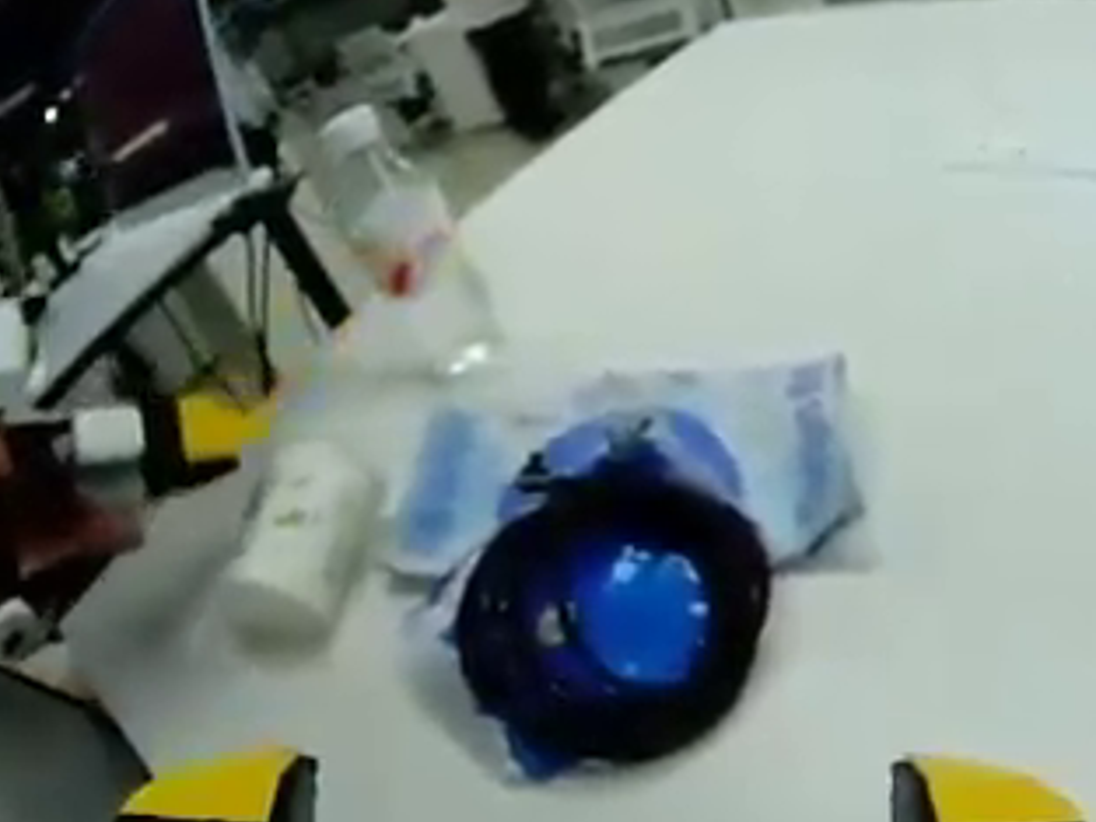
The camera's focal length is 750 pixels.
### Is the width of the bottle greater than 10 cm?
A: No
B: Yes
A: No

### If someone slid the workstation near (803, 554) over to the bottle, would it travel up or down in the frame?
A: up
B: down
A: up

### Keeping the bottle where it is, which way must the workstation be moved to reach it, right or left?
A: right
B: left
B: left

